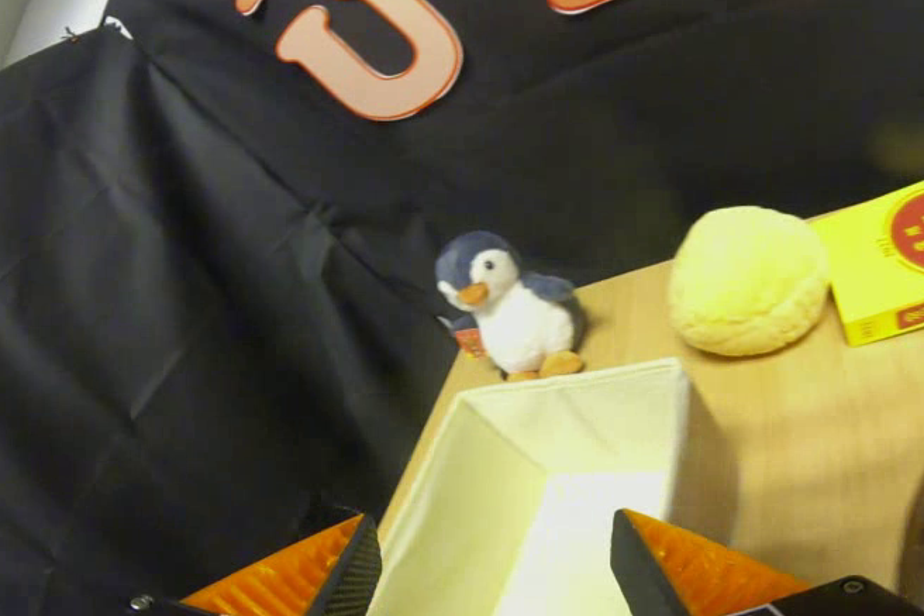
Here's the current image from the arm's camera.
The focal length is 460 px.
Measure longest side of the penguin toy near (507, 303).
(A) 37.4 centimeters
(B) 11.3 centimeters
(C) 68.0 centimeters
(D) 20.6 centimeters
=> D
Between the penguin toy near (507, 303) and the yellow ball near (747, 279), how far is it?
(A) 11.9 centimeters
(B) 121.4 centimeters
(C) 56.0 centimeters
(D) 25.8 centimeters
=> D
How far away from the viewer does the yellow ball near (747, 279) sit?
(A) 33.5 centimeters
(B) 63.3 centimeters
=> A
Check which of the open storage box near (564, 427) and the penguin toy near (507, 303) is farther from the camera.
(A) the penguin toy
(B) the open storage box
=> A
